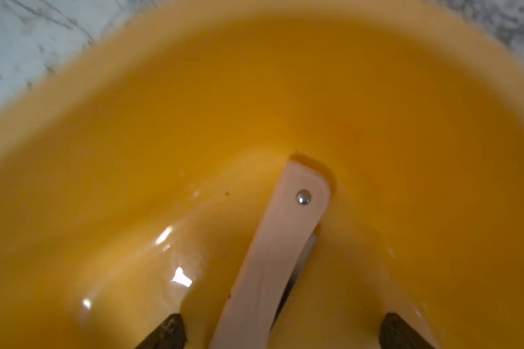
How much space is there between your fingertips and the pale pink folded fruit knife located at <268, 278>, in m? Just the number. Answer: 0.02
